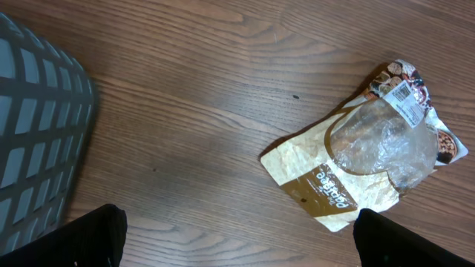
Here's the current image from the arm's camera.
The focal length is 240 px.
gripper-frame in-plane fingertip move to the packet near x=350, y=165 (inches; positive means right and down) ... (+5.1, +3.3)
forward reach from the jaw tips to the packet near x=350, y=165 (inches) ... 6.5
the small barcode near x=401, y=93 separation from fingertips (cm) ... 28.8
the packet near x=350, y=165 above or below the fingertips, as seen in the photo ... above
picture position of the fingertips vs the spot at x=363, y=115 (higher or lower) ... lower
